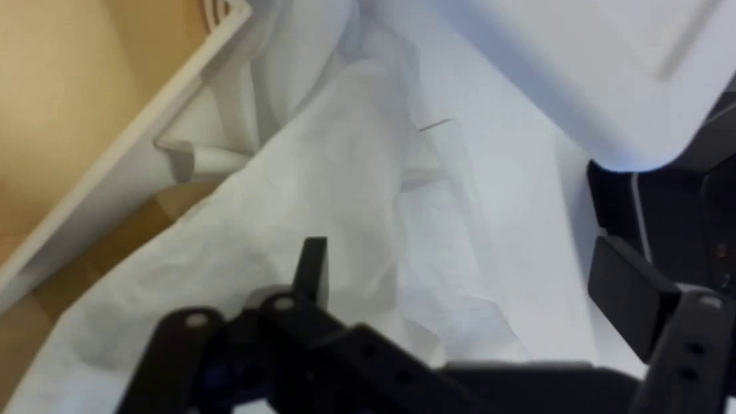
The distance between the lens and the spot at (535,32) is 0.125 m.
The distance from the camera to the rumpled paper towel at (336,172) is 0.200 m.
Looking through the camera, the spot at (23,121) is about 0.181 m away.
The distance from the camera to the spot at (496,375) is 0.095 m.
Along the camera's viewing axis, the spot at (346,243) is 0.191 m out.
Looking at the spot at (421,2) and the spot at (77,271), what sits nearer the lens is the spot at (77,271).
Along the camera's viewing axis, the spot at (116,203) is 0.192 m out.
